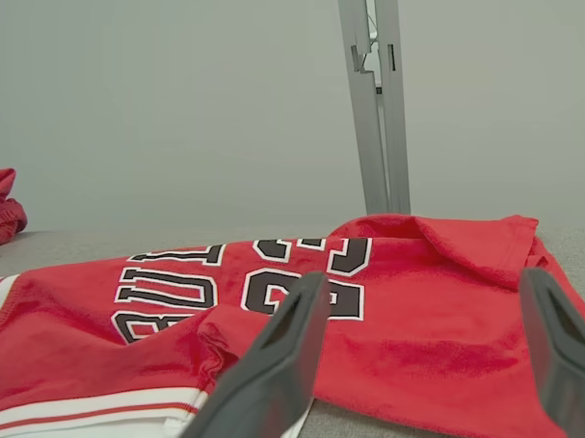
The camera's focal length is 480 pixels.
range the surface at (506, 52) to the jersey at (415, 354): 20.3 inches
camera depth of the jersey at (415, 354): 10.2 inches
the surface at (561, 244) distance from lens: 14.4 inches
the surface at (506, 52) camera distance: 24.2 inches
